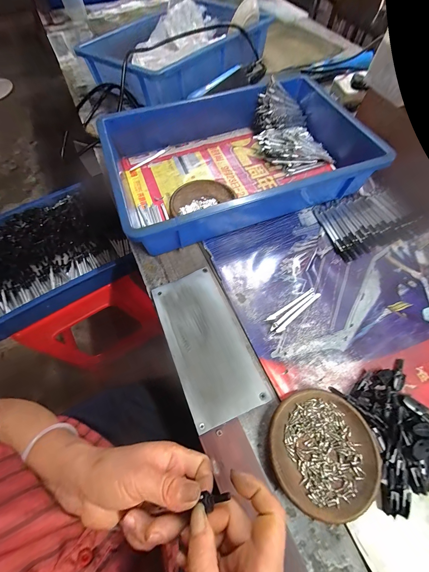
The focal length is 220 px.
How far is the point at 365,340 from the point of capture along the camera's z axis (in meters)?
0.301

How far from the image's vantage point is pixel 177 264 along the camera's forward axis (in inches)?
14.15

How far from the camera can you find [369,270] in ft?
1.142

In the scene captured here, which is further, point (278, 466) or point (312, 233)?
point (312, 233)

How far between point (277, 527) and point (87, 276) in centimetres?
47.3

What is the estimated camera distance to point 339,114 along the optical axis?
430mm

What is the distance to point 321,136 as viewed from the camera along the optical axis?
46.1cm

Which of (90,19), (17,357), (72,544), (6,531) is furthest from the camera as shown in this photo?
(17,357)

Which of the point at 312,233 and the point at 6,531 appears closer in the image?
the point at 6,531

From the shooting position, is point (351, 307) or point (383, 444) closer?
point (383, 444)

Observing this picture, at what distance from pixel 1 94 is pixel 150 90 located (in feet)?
6.143

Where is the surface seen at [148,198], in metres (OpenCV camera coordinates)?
(-0.122, -0.162, 0.407)

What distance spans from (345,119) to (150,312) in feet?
2.148

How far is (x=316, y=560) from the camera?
21.6cm

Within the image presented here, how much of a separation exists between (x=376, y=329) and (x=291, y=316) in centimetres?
11.7

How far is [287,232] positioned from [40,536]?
1.504ft

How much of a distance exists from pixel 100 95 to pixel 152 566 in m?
0.818

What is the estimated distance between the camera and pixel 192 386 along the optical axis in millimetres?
277

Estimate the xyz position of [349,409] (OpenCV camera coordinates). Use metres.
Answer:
(0.157, 0.145, 0.258)

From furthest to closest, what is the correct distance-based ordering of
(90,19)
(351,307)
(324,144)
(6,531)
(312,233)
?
(90,19), (324,144), (312,233), (351,307), (6,531)

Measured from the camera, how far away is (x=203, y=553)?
0.158m

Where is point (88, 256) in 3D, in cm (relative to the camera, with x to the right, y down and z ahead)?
(-30.4, -7.2, 53.4)

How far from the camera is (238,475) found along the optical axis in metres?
0.189
